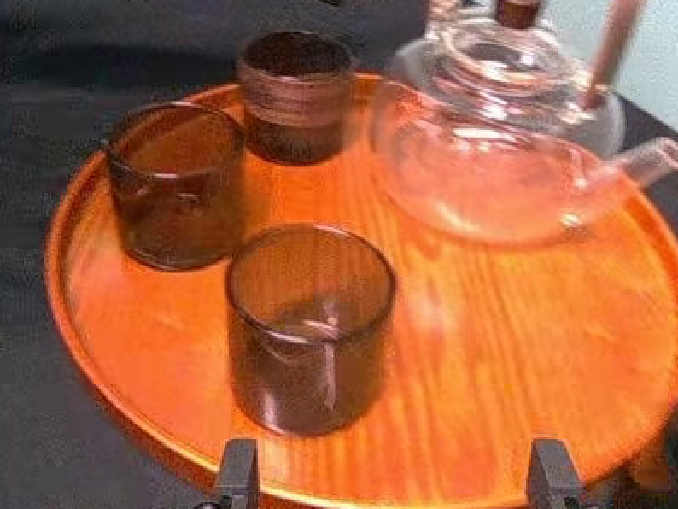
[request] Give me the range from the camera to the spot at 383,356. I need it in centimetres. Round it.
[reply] Roughly 27 cm.
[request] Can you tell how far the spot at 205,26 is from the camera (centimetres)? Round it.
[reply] About 58 cm.
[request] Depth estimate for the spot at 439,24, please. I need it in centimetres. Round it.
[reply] About 37 cm from the camera.
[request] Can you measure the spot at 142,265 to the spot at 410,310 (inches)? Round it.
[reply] About 5 in apart.
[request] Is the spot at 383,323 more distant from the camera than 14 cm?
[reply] Yes
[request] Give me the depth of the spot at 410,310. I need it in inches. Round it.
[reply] It's about 13 in away.
